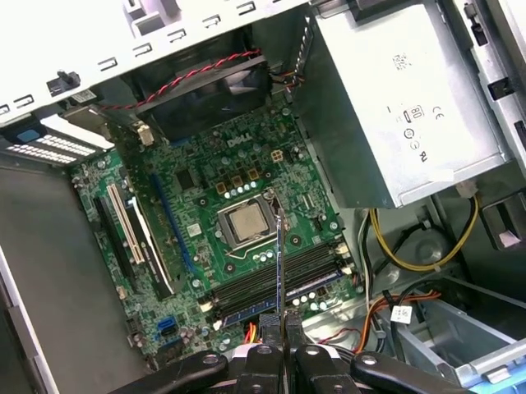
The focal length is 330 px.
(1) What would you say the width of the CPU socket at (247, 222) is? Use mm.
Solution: Roughly 55mm
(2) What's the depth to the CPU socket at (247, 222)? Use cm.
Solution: Roughly 34cm
